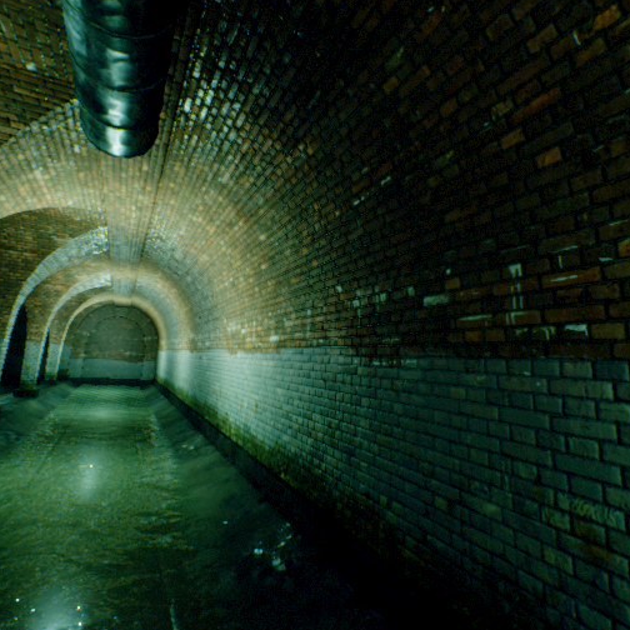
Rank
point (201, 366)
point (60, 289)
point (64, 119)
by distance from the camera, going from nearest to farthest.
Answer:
point (64, 119), point (201, 366), point (60, 289)

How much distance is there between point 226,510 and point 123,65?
4.97m

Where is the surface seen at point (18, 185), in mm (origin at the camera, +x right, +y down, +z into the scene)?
(-4189, -1828, 5338)

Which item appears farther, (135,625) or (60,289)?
(60,289)

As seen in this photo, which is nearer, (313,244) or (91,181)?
(313,244)

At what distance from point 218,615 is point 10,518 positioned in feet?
11.7

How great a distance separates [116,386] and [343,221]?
23331 mm

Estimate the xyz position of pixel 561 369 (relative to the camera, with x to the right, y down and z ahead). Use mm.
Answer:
(1263, 271, 2140)

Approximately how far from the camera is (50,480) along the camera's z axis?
21.8 ft

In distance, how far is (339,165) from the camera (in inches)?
142

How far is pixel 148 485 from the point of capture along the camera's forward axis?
6.39 metres

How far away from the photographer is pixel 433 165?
9.17 feet

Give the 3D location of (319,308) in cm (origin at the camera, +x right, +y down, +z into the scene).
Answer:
(4, -9, 465)

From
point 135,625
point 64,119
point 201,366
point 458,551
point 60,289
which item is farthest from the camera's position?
point 60,289

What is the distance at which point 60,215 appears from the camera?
26.0 ft

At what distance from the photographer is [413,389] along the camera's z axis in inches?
124

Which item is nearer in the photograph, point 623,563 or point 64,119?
point 623,563

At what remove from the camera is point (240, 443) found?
23.0 feet

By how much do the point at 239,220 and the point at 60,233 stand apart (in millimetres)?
5184

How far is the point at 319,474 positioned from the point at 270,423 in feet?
5.24

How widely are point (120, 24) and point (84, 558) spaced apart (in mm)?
4938

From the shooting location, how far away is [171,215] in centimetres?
736

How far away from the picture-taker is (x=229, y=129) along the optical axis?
427 cm
